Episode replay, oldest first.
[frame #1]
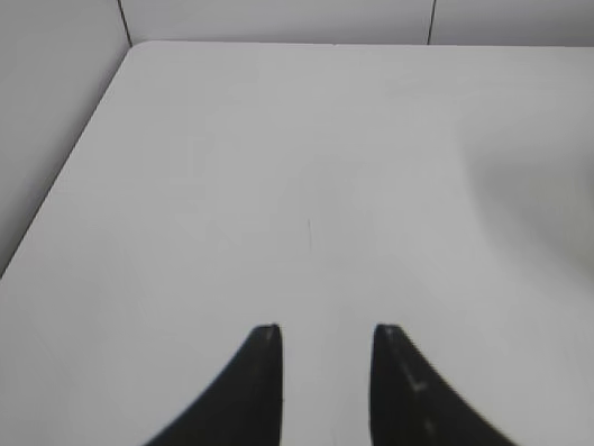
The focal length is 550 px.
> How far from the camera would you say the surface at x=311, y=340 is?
0.404 m
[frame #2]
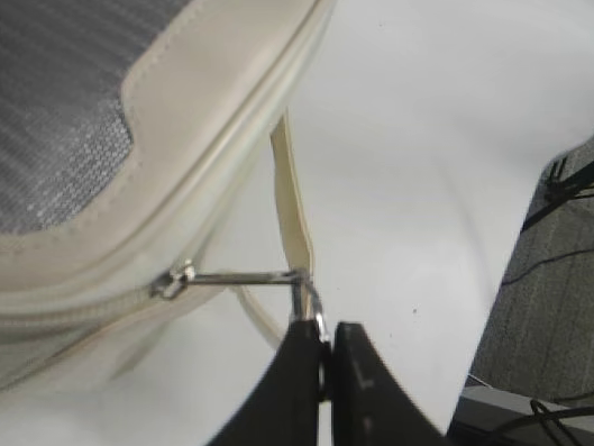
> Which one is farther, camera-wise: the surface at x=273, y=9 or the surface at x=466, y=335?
the surface at x=466, y=335
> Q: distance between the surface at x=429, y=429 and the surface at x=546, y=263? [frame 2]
1.305 m
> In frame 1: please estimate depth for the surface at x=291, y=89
0.630 m
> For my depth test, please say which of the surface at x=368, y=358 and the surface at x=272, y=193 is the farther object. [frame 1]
the surface at x=272, y=193
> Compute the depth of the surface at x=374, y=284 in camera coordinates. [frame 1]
0.437 m
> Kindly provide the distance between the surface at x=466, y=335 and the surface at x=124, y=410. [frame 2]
0.162 m
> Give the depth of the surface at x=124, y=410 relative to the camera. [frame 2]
0.226 m
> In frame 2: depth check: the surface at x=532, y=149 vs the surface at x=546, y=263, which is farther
the surface at x=546, y=263
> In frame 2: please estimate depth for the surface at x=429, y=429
0.078 m
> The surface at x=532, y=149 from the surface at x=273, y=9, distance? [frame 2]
0.243 m
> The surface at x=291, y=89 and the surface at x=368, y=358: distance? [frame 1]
0.349 m
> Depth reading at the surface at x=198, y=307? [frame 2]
0.248 m
